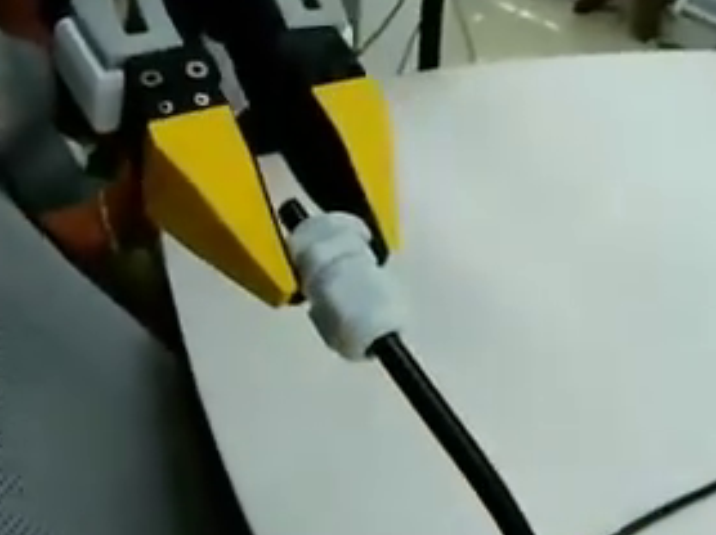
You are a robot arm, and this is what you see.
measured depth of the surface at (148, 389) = 33.5 cm
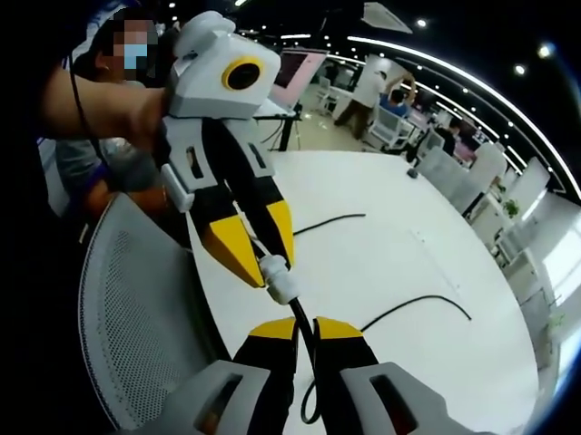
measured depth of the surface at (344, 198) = 55.4 cm
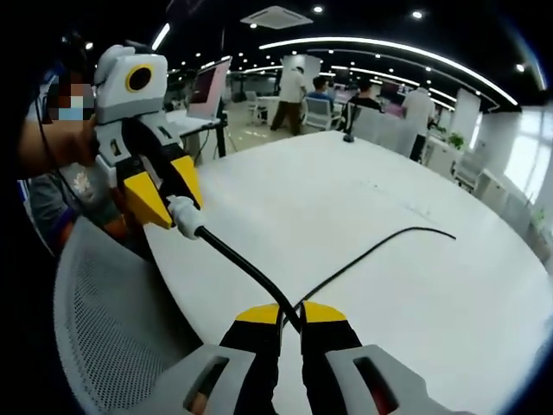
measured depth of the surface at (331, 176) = 57.0 cm
